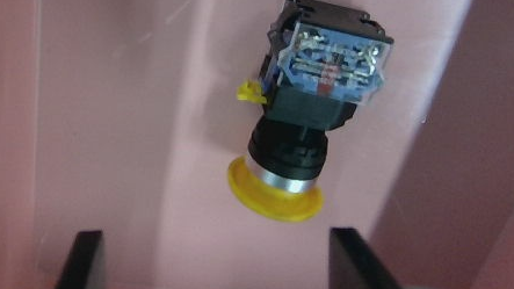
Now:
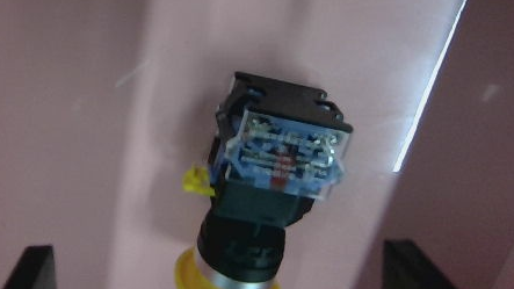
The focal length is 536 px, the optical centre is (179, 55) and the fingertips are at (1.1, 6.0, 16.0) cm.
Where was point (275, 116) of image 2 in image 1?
[324, 28]
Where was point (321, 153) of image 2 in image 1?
[364, 63]
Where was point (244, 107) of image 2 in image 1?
[295, 21]
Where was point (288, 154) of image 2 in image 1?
[334, 63]
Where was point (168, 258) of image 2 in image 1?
[221, 165]
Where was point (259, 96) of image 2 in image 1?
[309, 13]
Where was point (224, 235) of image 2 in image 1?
[274, 137]
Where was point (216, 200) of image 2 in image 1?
[268, 105]
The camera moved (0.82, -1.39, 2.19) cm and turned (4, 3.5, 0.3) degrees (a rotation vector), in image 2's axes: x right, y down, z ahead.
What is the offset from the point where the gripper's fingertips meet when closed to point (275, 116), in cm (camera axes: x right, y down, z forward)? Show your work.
Match in image 1: (324, 28)
Lens distortion: small
With the camera's turn undone = (324, 28) rotated by (-4, -3.5, -0.3) degrees = (289, 65)
Disparity in y = 65 − 116 = -51 px
Pixels from centre = 65 − 55 = 10 px
Depth = (focal length × move down − pixels from centre × move ahead) ÷ disparity = (536 × (-1.39) − 10 × 2.19) ÷ (-51) = (-745.04 − 21.9) ÷ (-51) = -766.94 ÷ (-51) = 15.0 cm
Right of the camera = (x − centre x) × depth ÷ focal length = (275 − 179) × 15.0 ÷ 536 = 2.7 cm
Down from the camera = (y − centre y) × depth ÷ focal length = (116 − 55) × 15.0 ÷ 536 = 1.7 cm
From the fingertips = (right, down, depth) − fingertips = (2.7, 1.7, 15.0) − (1.1, 6.0, 16.0) = (1.6, -4.3, -1.0) cm
Is that point where the fingertips would close? no
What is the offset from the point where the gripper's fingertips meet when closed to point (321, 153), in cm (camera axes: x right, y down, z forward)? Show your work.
Match in image 1: (364, 63)
Lens distortion: small
With the camera's turn undone = (364, 63) rotated by (-4, -3.5, -0.3) degrees = (329, 99)
Disparity in y = 99 − 153 = -54 px
Pixels from centre = 99 − 55 = 44 px
Depth = (focal length × move down − pixels from centre × move ahead) ÷ disparity = (536 × (-1.39) − 44 × 2.19) ÷ (-54) = (-745.04 − 96.36) ÷ (-54) = -841.4 ÷ (-54) = 15.6 cm
Right of the camera = (x − centre x) × depth ÷ focal length = (321 − 179) × 15.6 ÷ 536 = 4.1 cm
Down from the camera = (y − centre y) × depth ÷ focal length = (153 − 55) × 15.6 ÷ 536 = 2.9 cm
From the fingertips = (right, down, depth) − fingertips = (4.1, 2.9, 15.6) − (1.1, 6.0, 16.0) = (3.0, -3.1, -0.4) cm
Is that point where the fingertips would close? no
